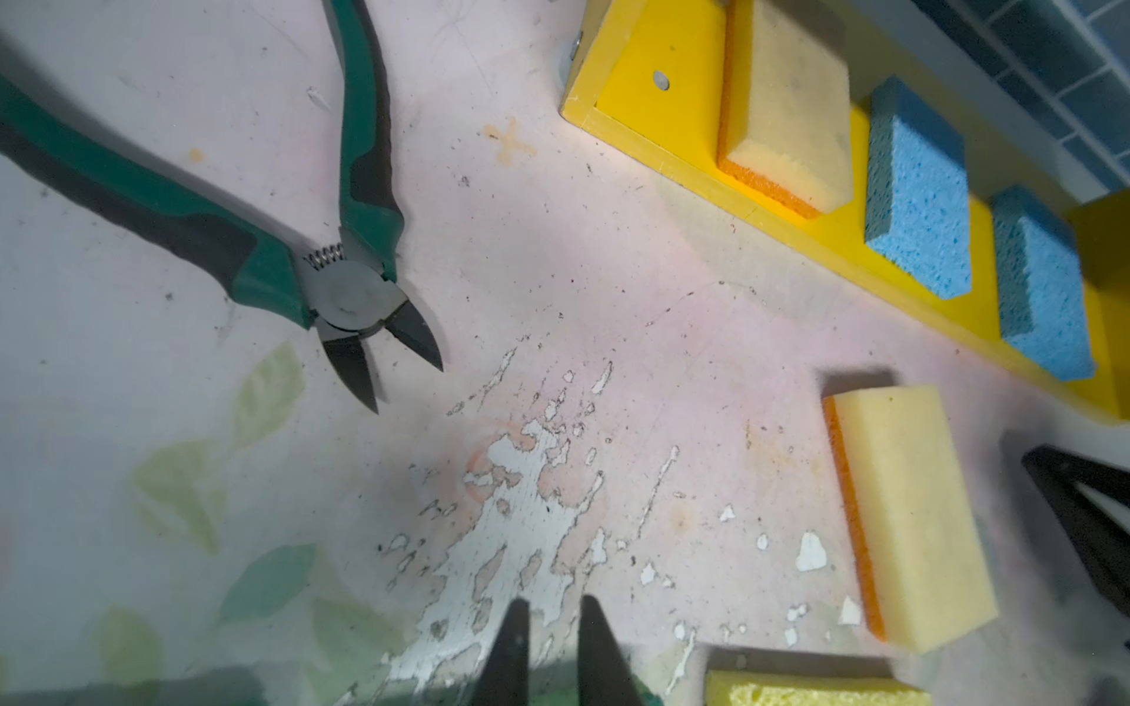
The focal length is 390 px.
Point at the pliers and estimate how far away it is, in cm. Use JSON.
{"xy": [335, 290], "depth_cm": 12.5}
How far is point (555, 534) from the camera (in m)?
0.151
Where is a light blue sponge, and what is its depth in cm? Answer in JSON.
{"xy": [916, 231], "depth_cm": 23.0}
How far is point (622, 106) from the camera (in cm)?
18.4
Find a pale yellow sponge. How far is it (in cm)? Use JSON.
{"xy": [920, 560], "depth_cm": 19.0}
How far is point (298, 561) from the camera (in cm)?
12.1
